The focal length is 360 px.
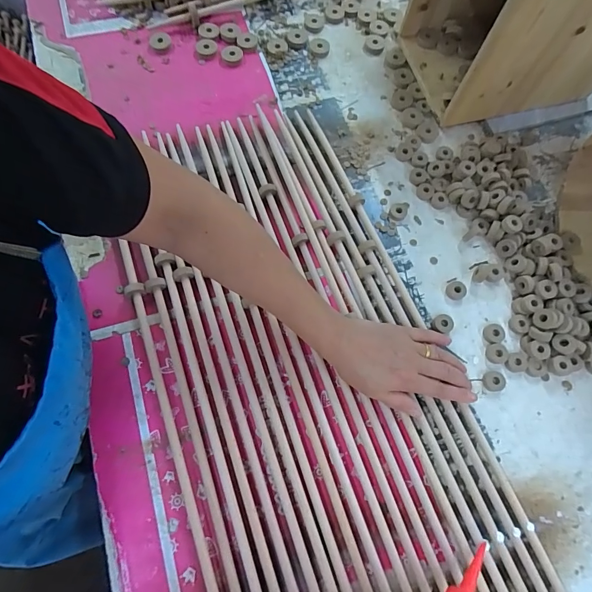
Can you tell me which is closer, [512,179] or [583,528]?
[583,528]

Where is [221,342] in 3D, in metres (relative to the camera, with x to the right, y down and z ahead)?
(-0.094, 0.059, 0.461)

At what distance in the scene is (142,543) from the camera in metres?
0.383

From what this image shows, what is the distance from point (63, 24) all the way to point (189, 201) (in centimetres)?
57.1

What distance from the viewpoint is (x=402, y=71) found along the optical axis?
0.615 m

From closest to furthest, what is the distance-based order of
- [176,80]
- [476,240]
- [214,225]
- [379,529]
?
1. [214,225]
2. [379,529]
3. [476,240]
4. [176,80]

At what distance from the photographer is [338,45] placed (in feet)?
2.104

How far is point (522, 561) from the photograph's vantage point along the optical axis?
0.396 meters

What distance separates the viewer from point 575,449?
17.48 inches

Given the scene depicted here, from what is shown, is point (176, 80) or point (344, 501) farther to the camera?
point (176, 80)

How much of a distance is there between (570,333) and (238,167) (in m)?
0.500

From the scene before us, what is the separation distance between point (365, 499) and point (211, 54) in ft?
2.288

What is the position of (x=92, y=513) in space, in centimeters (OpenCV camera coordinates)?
(-24.0, 25.6, 43.0)

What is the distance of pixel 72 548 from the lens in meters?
0.424

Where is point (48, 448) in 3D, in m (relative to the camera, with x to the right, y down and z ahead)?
(-0.188, 0.116, 0.276)

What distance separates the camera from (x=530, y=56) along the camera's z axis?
489 mm

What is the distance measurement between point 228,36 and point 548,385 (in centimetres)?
72.3

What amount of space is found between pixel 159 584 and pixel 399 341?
1.180 feet

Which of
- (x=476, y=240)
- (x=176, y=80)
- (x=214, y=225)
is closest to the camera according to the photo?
(x=214, y=225)

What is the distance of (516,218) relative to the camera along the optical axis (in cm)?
50.8

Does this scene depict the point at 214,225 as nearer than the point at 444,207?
Yes

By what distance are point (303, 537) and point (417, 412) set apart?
0.606 feet

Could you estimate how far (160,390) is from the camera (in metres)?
0.434
